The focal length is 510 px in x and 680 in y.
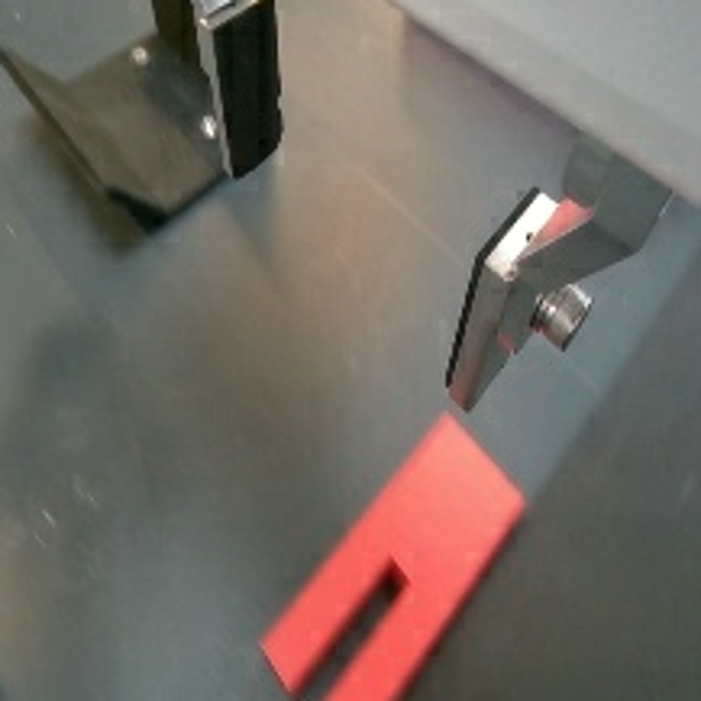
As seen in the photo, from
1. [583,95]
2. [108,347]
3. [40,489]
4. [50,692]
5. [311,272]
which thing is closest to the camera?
[583,95]

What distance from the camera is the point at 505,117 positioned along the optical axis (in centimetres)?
32.7

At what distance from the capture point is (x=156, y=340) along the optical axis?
9.40 inches

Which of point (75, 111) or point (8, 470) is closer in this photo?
point (8, 470)

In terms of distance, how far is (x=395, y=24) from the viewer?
1.209 ft

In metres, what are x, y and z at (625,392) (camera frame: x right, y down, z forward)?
(0.119, 0.014, 0.223)

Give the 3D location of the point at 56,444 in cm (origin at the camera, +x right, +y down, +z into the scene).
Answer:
(-12.8, 3.1, 21.3)

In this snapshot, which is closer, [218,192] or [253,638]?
[253,638]

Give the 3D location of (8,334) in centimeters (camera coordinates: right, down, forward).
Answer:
(-16.7, -0.6, 23.6)

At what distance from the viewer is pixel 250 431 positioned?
0.22m

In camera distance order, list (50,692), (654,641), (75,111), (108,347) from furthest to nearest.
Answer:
1. (75,111)
2. (108,347)
3. (50,692)
4. (654,641)

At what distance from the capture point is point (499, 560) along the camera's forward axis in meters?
0.19

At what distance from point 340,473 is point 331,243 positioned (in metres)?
0.10

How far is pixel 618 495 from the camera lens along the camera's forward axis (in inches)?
7.20

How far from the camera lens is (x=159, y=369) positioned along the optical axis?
0.23 meters

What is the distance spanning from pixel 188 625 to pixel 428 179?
0.712 ft

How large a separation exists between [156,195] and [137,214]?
1.4 cm

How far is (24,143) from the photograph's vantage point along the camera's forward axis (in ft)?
0.97

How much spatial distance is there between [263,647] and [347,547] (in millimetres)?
39

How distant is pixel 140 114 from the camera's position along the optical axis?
11.80 inches

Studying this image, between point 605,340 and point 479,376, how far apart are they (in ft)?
0.52

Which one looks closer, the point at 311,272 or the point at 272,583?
the point at 272,583

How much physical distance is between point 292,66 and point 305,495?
0.763ft
